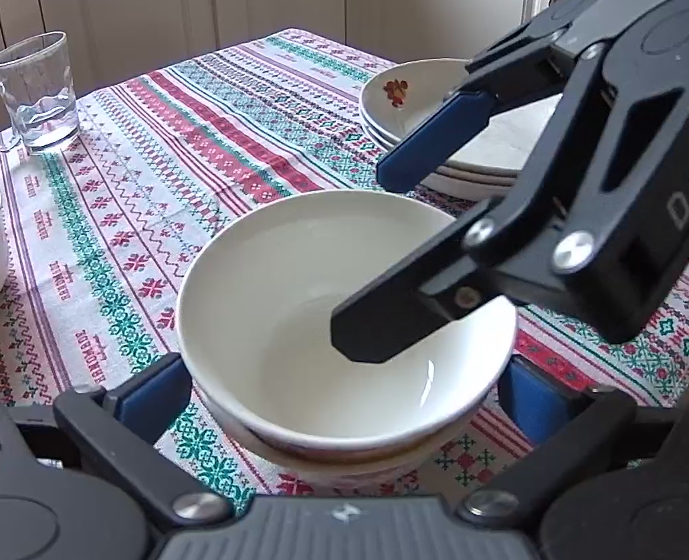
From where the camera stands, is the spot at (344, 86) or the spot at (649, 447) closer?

The spot at (649, 447).

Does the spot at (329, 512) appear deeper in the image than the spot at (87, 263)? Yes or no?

No.

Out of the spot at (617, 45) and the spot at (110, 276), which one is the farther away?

The spot at (110, 276).

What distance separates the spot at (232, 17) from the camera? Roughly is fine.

1002 mm.

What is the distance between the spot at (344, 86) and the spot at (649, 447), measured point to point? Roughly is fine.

443 mm.

